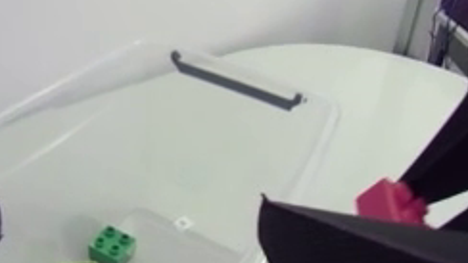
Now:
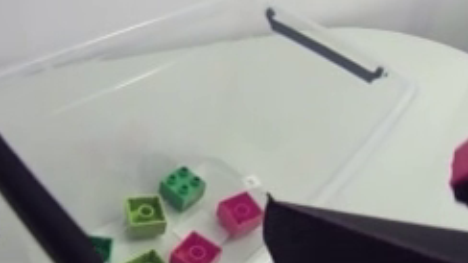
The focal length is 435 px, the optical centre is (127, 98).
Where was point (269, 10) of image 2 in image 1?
[174, 53]
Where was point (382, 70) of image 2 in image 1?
[301, 96]
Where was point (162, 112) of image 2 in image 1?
[79, 174]
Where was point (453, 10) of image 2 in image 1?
[357, 11]
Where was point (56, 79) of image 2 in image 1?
out of view
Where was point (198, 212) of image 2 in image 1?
out of view
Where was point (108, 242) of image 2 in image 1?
out of view
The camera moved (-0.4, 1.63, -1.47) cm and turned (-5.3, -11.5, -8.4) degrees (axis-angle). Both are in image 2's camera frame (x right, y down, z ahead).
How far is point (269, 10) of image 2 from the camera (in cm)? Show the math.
Match in image 1: (174, 53)
Lens distortion: too large to triangulate
Estimated depth ≈ 37.1 cm
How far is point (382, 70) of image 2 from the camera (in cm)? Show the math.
Match in image 1: (301, 96)
Lens distortion: too large to triangulate
Estimated depth ≈ 30.3 cm
